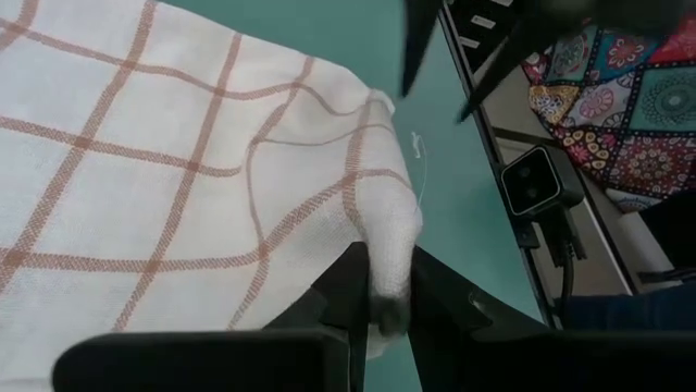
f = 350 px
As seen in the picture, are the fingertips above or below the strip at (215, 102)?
below
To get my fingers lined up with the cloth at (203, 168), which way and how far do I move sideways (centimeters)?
left: 9.5cm
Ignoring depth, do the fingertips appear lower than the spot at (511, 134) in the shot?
yes
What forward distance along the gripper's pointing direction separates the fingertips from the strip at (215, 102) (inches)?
roughly 5.5in
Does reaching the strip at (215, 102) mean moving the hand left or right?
left
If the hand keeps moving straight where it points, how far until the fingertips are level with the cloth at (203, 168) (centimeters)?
roughly 9.8cm
